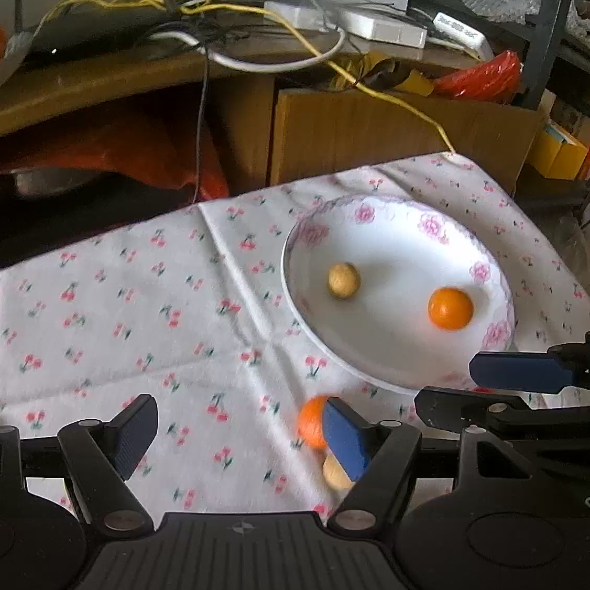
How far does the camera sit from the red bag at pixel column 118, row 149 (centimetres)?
Depth: 37.0 centimetres.
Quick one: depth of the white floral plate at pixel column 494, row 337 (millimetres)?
About 237 millimetres from the camera.
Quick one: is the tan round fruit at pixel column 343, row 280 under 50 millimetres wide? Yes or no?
Yes.
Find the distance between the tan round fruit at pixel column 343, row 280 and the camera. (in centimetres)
Looks like 26.3 centimetres.
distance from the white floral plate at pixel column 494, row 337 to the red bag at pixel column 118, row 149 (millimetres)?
It's about 385 millimetres.
